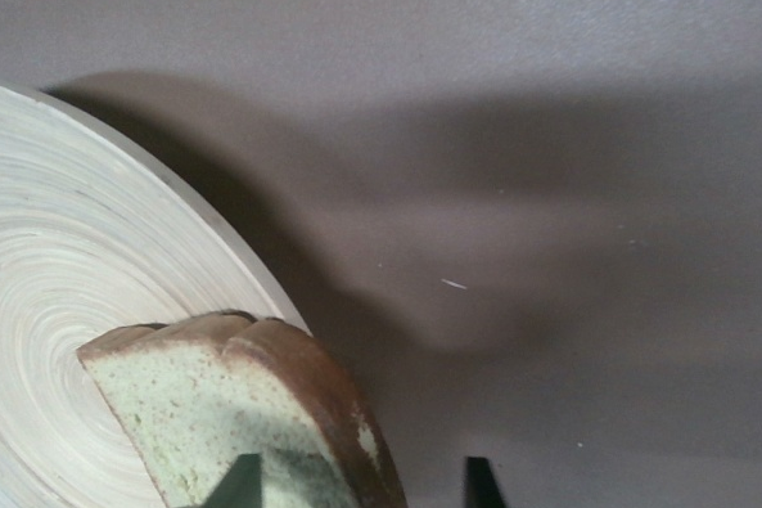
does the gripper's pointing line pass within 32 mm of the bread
no
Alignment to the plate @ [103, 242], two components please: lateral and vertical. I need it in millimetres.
left 106 mm / up 78 mm
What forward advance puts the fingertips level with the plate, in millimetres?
42 mm
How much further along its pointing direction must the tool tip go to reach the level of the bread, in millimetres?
7 mm
